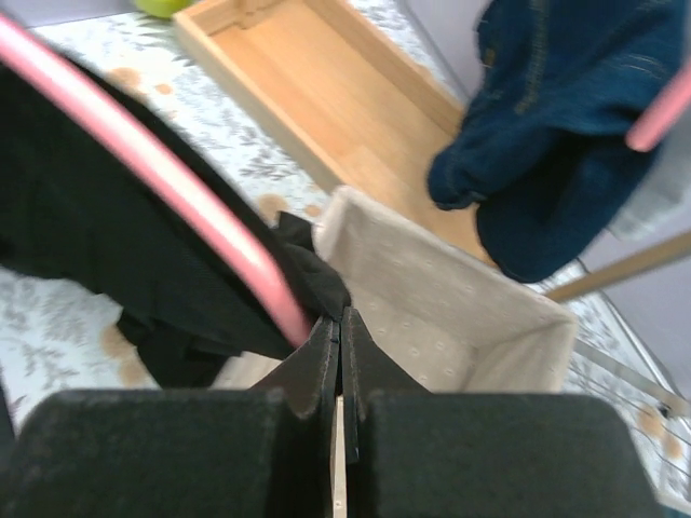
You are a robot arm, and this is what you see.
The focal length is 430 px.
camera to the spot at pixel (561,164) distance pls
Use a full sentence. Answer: The distance between the lens and the spot at pixel (561,164) is 0.269 m.
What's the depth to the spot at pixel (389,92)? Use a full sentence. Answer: From the lens, the spot at pixel (389,92) is about 0.665 m away.
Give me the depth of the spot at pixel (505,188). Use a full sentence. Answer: The z-distance from the camera to the spot at pixel (505,188) is 0.326 m.
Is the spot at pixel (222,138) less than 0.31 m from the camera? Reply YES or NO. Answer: NO.
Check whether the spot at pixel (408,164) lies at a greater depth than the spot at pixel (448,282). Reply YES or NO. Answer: YES.
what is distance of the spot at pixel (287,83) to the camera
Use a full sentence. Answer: From the viewpoint of this photo, the spot at pixel (287,83) is 0.632 m away.
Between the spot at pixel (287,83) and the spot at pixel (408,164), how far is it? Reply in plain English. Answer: Straight-line distance, the spot at pixel (408,164) to the spot at pixel (287,83): 0.218 m.
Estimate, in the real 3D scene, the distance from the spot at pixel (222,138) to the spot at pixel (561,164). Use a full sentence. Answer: The straight-line distance between the spot at pixel (222,138) and the spot at pixel (561,164) is 0.452 m.
